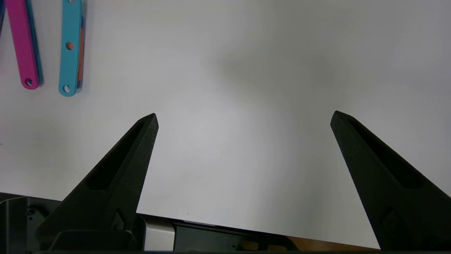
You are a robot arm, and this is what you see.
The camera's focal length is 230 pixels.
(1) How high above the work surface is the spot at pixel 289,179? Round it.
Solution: approximately 0 cm
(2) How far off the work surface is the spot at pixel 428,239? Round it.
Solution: approximately 23 cm
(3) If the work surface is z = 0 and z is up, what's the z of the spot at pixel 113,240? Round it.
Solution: approximately 23 cm
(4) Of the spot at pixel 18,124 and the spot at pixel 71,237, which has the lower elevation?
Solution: the spot at pixel 18,124
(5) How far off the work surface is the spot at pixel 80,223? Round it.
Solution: approximately 23 cm
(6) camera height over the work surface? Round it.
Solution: approximately 28 cm
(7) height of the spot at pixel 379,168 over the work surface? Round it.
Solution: approximately 20 cm
